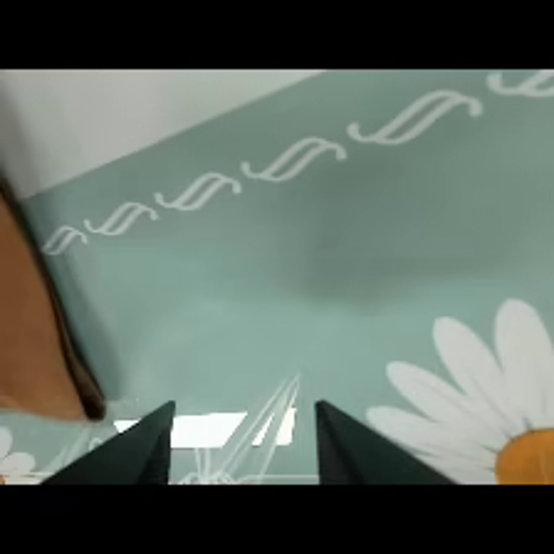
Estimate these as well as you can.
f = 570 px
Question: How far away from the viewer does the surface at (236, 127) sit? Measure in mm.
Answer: 173 millimeters

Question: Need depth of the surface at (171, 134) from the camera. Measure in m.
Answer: 0.184 meters

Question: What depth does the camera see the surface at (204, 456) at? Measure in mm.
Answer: 262 millimeters

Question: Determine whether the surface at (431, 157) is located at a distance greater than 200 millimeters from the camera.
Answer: no

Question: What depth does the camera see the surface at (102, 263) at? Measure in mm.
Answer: 229 millimeters

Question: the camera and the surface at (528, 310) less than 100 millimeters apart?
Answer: no

